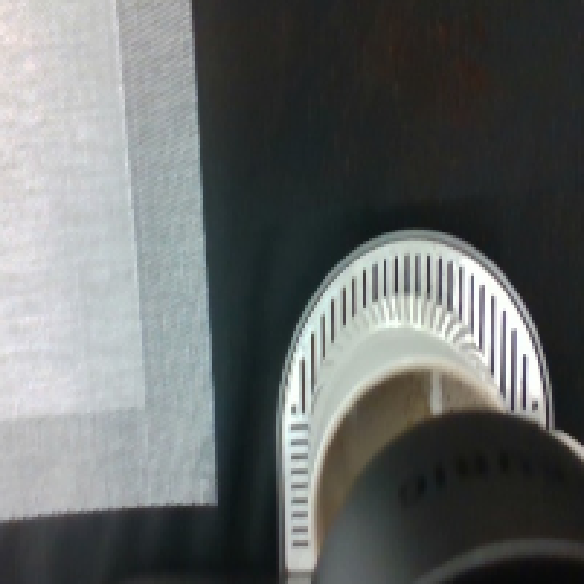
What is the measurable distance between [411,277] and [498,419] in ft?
0.61

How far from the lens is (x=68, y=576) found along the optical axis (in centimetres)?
44.0

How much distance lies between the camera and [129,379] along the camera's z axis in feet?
1.40

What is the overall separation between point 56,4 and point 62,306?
0.12 meters

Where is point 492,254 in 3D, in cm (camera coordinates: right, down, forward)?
(11.3, -1.4, 40.1)

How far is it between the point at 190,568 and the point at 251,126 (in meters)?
0.18

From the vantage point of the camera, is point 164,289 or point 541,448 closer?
point 541,448

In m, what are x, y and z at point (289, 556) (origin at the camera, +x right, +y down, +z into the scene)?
(-0.002, 0.101, 0.408)

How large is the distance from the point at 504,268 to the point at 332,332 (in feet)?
0.33

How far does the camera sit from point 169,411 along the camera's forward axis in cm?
42.5

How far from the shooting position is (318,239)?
0.41m

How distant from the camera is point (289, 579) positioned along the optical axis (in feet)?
1.33

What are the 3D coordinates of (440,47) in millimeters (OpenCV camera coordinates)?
(81, -89, 392)

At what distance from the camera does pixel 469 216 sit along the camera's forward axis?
40.0 centimetres

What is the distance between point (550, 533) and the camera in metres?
0.17

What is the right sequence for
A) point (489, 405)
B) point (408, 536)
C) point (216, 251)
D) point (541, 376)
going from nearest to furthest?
point (408, 536) < point (489, 405) < point (541, 376) < point (216, 251)

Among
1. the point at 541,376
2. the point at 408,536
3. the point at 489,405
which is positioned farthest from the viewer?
the point at 541,376

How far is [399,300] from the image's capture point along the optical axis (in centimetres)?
37.8

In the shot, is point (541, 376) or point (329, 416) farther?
point (541, 376)

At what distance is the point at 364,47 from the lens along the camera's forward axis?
395 mm

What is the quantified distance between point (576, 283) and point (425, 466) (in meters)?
0.25

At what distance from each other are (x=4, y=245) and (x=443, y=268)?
25.2cm

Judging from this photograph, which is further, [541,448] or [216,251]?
[216,251]
